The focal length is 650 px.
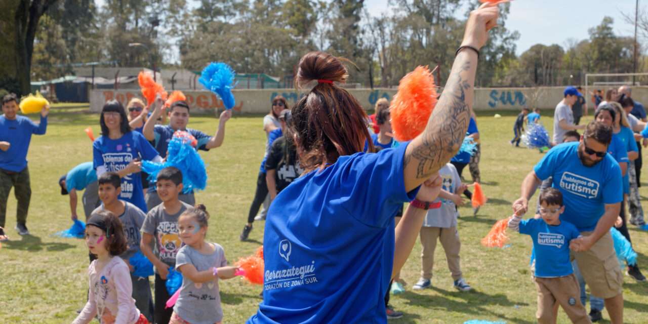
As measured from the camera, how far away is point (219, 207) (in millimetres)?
11398

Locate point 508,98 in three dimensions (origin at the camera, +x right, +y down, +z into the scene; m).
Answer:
(10.24, -3.51, 36.44)

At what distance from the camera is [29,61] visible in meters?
38.5

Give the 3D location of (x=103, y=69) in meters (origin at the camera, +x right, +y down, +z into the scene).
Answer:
(-21.55, -9.03, 64.00)

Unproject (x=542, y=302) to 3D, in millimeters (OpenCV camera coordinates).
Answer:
(1639, 1055, 4902)

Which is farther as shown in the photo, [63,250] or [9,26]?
[9,26]

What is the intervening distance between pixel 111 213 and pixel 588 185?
11.8 feet

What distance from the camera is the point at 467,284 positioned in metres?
6.75

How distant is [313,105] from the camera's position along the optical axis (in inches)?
81.8

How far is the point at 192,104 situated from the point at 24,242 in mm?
27449

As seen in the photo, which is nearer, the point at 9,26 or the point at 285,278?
the point at 285,278

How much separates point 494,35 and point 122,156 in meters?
57.9

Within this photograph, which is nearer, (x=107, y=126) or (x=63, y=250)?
(x=107, y=126)

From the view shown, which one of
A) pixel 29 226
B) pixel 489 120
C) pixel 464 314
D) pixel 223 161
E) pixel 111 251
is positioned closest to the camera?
pixel 111 251

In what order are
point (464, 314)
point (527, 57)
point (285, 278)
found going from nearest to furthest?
point (285, 278), point (464, 314), point (527, 57)

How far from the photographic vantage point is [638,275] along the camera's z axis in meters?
6.84

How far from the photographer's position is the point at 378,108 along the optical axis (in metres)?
6.86

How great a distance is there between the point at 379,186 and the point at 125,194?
16.2 ft

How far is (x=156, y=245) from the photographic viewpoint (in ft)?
17.2

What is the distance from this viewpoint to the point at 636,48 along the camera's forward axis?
4066 cm

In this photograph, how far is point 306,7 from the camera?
218ft

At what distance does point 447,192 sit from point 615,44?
5865 cm

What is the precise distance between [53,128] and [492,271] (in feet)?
85.3
